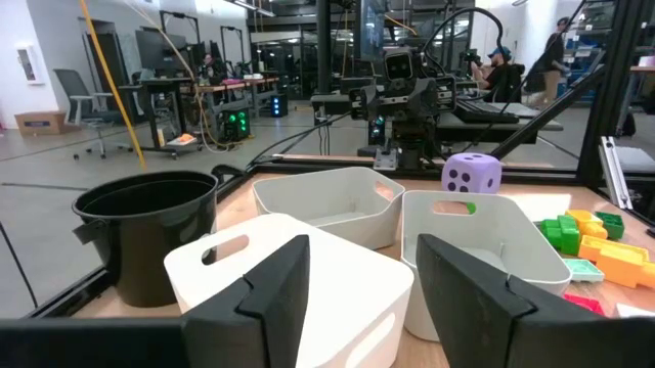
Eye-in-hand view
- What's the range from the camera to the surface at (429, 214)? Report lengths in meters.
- The surface at (429, 214) has a depth from the camera of 0.462 m.
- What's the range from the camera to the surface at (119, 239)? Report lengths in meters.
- The surface at (119, 239) has a depth from the camera of 0.323 m.
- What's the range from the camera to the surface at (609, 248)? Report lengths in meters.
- The surface at (609, 248) has a depth from the camera of 0.399 m.
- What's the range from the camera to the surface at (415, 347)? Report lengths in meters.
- The surface at (415, 347) has a depth from the camera of 0.304 m.
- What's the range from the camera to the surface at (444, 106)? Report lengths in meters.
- The surface at (444, 106) has a depth from the camera of 0.576 m.
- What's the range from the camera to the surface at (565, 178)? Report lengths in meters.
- The surface at (565, 178) has a depth from the camera of 0.707 m.
